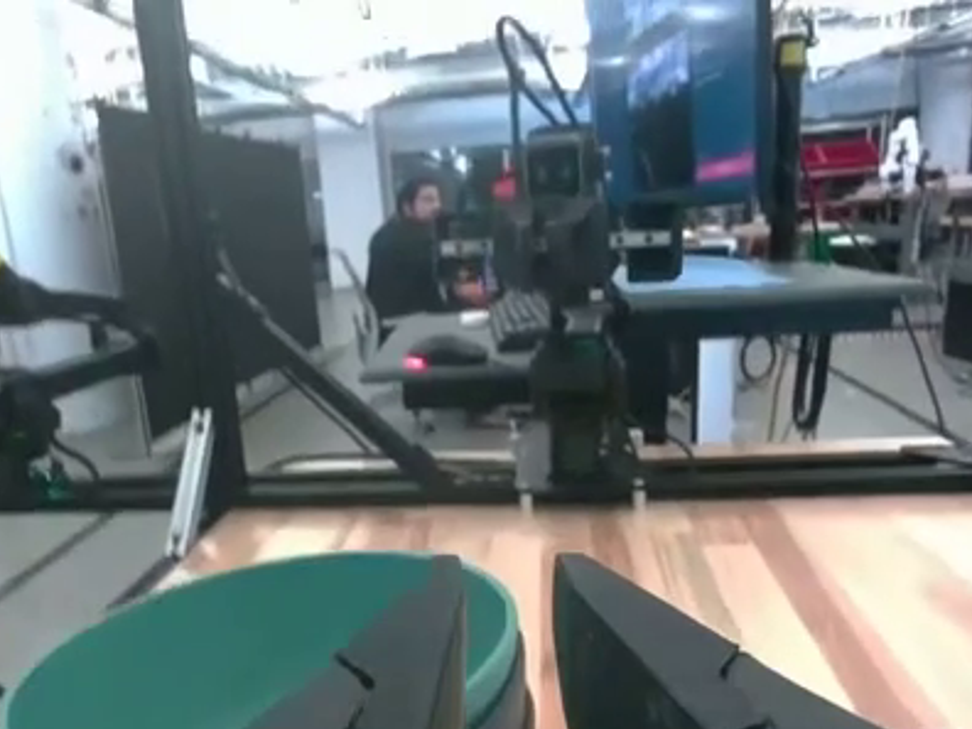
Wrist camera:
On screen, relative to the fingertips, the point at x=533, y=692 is lower.
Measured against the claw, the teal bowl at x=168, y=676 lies left.
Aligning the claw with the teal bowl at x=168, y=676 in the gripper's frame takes 105 mm left and 122 mm down.
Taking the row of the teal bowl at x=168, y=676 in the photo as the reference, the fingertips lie above it.
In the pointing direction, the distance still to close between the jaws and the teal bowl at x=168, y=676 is 142 mm.
